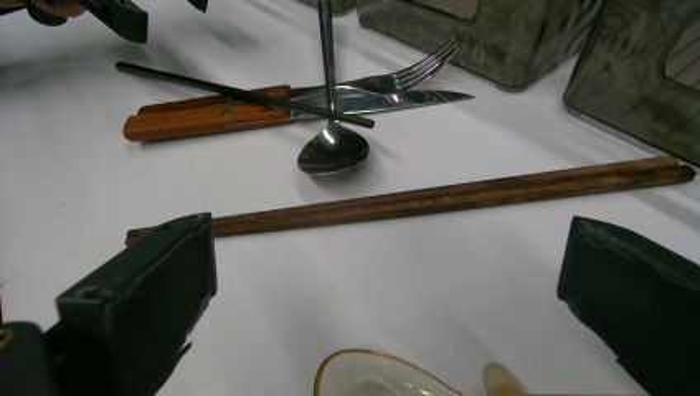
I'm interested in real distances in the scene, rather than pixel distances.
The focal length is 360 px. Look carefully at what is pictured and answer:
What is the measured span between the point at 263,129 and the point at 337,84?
5.5 cm

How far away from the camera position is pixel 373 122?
19.3cm

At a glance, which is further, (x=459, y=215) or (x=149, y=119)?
(x=149, y=119)

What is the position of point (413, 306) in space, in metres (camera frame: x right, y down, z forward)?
(0.023, 0.040, 0.131)

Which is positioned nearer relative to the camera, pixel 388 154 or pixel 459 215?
pixel 459 215

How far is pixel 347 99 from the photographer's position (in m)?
0.21

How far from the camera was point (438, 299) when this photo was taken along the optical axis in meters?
0.13

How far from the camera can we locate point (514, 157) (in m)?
0.17

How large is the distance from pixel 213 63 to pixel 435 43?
0.547ft

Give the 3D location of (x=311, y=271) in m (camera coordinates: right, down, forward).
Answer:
(-0.016, 0.030, 0.146)

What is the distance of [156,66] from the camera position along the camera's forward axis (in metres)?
0.29

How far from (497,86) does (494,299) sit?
0.443 ft

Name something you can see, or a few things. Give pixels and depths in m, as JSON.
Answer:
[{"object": "small white dish", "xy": [375, 375], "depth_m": 0.117}]

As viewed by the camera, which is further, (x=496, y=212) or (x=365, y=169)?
(x=365, y=169)

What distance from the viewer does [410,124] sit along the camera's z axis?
7.84 inches

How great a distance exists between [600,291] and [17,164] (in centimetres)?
30.1

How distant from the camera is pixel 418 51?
247 mm

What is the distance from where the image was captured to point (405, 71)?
22.5 centimetres
